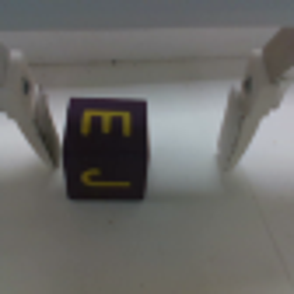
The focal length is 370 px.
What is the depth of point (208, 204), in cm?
17.1
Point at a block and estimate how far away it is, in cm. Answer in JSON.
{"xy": [106, 145], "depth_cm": 14.6}
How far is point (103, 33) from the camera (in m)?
0.22
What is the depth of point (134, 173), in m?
0.15
